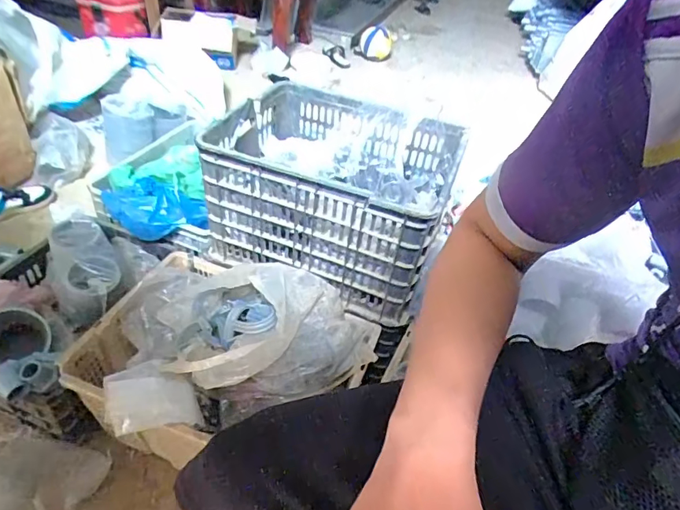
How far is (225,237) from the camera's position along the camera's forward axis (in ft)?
2.99

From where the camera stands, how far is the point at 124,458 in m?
0.89

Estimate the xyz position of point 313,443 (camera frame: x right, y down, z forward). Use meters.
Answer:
(-0.026, 0.186, 0.448)

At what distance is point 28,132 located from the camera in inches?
57.99

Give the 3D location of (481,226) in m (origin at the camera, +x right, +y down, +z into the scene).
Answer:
(0.128, -0.025, 0.412)

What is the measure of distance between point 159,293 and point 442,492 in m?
0.76

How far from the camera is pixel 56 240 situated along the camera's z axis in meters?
0.94

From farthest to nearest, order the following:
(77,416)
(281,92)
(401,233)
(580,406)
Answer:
(281,92) > (77,416) > (401,233) > (580,406)

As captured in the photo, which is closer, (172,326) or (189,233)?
(172,326)

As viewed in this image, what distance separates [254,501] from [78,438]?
2.223ft

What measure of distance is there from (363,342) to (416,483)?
59.4 centimetres

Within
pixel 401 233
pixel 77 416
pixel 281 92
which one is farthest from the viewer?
pixel 281 92

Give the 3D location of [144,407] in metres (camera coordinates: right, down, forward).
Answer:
(-0.291, 0.228, 0.674)

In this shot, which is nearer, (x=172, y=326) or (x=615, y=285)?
(x=615, y=285)

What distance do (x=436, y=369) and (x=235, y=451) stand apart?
0.24 metres

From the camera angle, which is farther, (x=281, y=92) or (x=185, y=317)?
(x=281, y=92)

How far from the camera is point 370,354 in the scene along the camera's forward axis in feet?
2.70

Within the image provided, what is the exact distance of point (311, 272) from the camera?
871 mm

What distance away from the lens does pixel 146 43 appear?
2.05 m

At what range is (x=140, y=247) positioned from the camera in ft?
3.60

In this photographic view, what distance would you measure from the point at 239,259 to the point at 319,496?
24.28 inches

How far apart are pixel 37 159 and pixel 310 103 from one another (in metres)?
0.98

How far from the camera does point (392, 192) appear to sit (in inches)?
35.74
